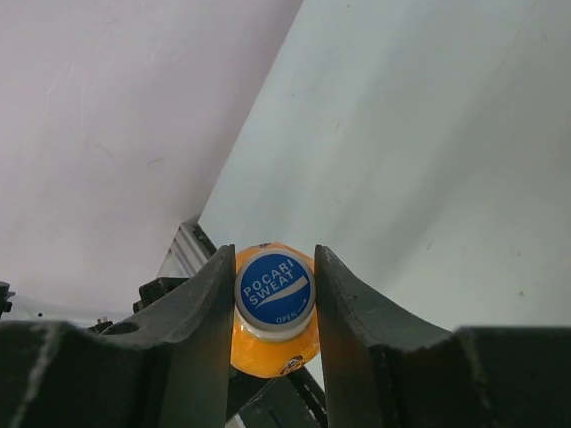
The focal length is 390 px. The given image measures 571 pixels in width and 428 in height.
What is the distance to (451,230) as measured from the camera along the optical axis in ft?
1.433

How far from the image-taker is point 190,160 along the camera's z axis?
83.0 centimetres

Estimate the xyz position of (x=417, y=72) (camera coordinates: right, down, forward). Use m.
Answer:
(0.173, -0.186, 0.512)

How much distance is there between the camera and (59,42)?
609mm

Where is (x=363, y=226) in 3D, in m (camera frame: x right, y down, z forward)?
(0.104, 0.017, 0.525)

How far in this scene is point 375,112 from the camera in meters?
0.551

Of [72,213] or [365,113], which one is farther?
[72,213]

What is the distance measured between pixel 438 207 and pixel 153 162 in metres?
0.567

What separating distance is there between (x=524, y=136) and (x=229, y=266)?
39.4cm

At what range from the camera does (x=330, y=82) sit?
2.066ft

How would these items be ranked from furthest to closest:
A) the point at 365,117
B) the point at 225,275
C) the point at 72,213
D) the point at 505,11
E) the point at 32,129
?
the point at 72,213, the point at 32,129, the point at 365,117, the point at 505,11, the point at 225,275

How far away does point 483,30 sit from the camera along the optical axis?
45.6 cm

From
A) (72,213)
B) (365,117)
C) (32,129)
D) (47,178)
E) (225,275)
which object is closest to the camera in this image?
(225,275)

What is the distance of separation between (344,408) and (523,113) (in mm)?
424

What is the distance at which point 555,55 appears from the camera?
39.4 centimetres

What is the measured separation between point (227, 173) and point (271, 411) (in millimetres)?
446

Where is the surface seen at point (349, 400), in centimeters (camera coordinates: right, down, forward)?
(1.3, 3.7, 7.7)

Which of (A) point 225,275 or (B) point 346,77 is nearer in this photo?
(A) point 225,275

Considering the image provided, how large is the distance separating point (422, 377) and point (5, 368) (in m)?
0.043

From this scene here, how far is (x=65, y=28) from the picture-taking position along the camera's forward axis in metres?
0.605

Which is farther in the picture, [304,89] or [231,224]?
[231,224]

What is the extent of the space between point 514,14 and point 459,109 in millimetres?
116

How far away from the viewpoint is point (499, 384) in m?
0.032
